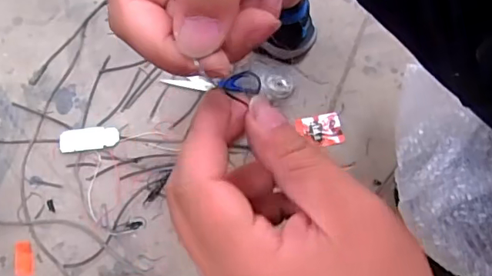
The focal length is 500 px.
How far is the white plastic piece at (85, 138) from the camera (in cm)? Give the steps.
Endpoints: (58, 144), (120, 137)
True span ≈ 9.8 cm
Span in the image = √((120 - 58)² + (144 - 137)²) = 62 px
Depth = focal length × true span / span in the image = 500 × 9.8 / 62 = 79.0 cm
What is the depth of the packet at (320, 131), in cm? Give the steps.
Endpoints: (296, 129), (340, 121)
True span ≈ 7.2 cm
Span in the image = √((340 - 296)² + (129 - 121)²) = 45 px
Depth = focal length × true span / span in the image = 500 × 7.2 / 45 = 80.0 cm
